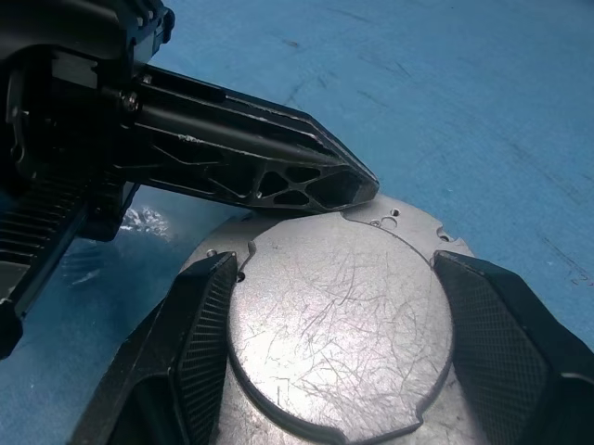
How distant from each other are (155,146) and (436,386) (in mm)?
86

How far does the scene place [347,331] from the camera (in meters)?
0.087

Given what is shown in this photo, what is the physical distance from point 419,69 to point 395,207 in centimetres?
16.5

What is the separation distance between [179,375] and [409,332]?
0.054 metres

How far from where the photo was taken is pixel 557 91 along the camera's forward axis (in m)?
0.239

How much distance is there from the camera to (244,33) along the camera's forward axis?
244 millimetres

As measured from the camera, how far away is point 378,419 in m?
0.075

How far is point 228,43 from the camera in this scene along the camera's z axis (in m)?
0.237

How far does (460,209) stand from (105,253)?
0.513 feet

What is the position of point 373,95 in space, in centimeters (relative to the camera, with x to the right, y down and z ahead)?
(4.9, -7.6, 22.0)

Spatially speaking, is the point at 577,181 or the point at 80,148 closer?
the point at 80,148

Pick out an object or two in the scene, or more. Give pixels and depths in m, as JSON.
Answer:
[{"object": "lid", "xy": [338, 325], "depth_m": 0.088}]

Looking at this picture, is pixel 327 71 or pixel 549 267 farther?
pixel 327 71

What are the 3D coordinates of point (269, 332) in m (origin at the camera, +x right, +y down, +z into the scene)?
(-0.005, 0.026, 0.087)

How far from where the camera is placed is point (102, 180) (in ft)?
0.302

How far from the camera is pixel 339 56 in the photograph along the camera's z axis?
0.240 meters

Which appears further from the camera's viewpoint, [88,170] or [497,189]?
[497,189]

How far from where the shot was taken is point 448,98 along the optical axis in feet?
0.738
